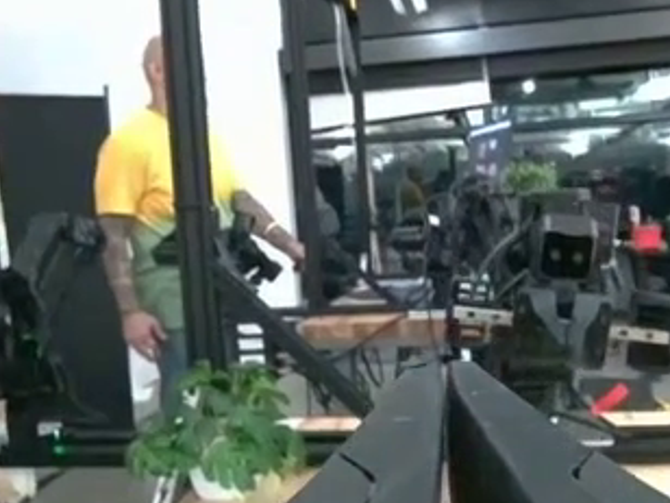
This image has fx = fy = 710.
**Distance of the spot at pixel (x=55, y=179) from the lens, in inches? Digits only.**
135.0

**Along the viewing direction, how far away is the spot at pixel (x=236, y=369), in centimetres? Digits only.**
75.2

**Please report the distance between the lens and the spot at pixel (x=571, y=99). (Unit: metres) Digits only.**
4.810

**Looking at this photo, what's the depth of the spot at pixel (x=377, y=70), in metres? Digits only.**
5.469

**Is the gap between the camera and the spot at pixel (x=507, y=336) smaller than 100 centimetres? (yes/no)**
Yes

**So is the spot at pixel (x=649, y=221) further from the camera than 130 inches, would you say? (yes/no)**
Yes

